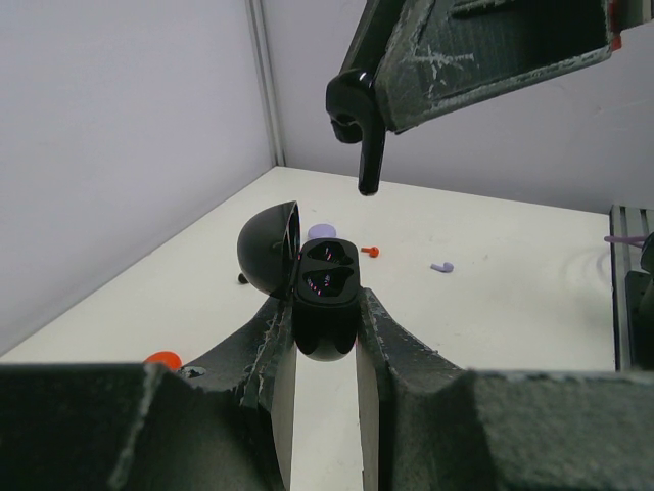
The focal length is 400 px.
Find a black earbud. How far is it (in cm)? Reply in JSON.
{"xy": [358, 114], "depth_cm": 10.4}
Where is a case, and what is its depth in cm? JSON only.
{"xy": [327, 270], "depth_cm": 13.0}
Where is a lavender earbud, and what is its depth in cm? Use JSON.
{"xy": [441, 268], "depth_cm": 60.4}
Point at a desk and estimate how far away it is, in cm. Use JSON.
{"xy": [491, 308], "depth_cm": 53.1}
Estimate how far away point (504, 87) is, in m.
0.116
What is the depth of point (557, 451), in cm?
3.0
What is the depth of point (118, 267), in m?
0.686
